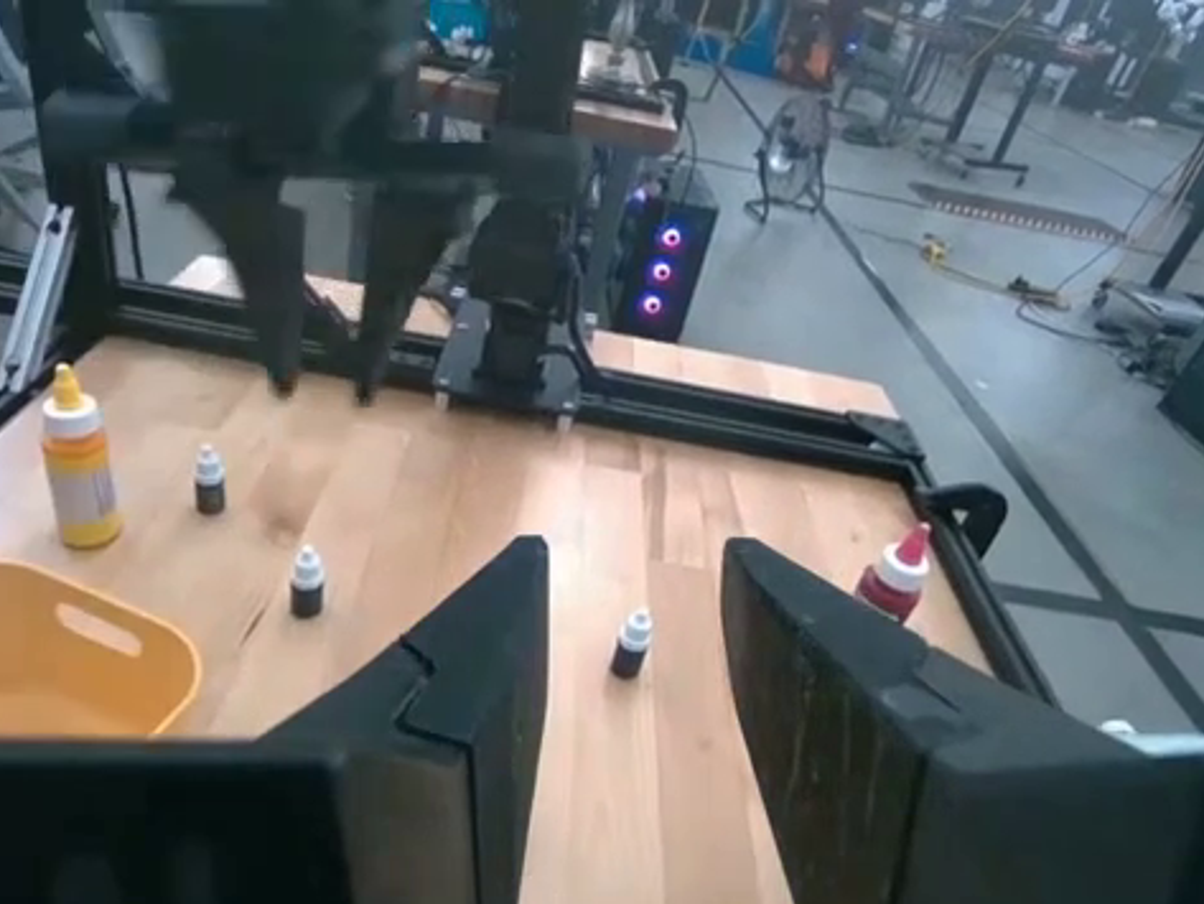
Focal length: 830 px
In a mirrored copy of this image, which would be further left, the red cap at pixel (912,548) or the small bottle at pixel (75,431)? the red cap
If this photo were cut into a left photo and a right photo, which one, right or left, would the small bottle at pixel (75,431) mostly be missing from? right
